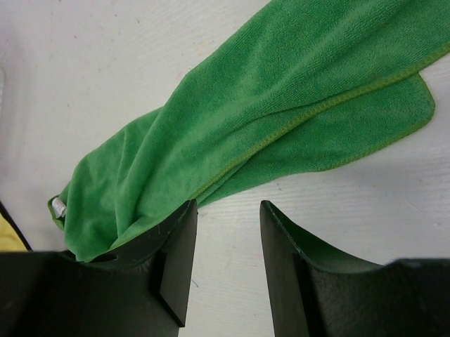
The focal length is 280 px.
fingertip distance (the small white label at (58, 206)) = 0.337 m
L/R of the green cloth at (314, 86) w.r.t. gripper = right
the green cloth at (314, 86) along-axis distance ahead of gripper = 0.079 m
